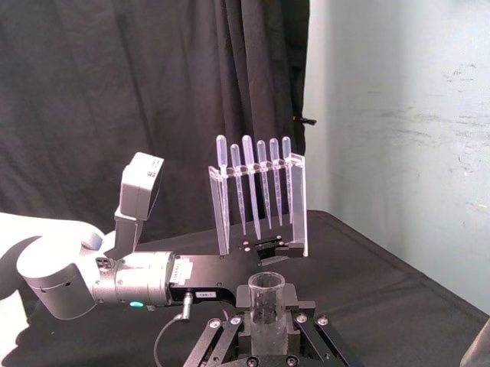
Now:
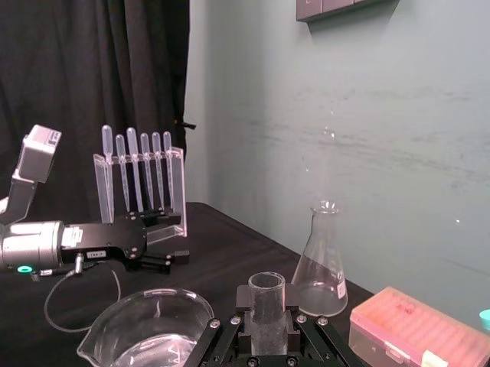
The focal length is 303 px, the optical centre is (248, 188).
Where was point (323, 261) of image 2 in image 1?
out of view
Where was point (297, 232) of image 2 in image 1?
[446, 251]
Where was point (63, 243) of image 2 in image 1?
[172, 279]
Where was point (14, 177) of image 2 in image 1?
[117, 213]
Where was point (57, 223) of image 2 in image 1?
[168, 254]
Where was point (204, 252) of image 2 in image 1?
[328, 281]
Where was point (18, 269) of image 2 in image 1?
[131, 304]
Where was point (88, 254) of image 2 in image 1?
[197, 293]
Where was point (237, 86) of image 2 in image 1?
[366, 71]
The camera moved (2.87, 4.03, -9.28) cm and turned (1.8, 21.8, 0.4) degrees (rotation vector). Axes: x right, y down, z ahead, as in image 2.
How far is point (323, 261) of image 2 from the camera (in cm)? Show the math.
In image 1: out of view, so can't triangulate
Estimated depth ≈ 40.9 cm
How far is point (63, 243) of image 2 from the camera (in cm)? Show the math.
In image 1: (172, 279)
Lens distortion: small
Corrected for the turn = (172, 279) rotated by (-1.8, -21.8, -0.4) degrees = (28, 310)
Disparity in y = 310 - 243 = 67 px
Pixels from centre = 310 - 188 = 122 px
Depth = (focal length × move down - pixels from centre × move ahead) / disparity = (303 × 4.03 - 122 × (-9.28)) / 67 = (1221.09 - (-1132.16)) / 67 = 2353.25 / 67 = 35.1 cm
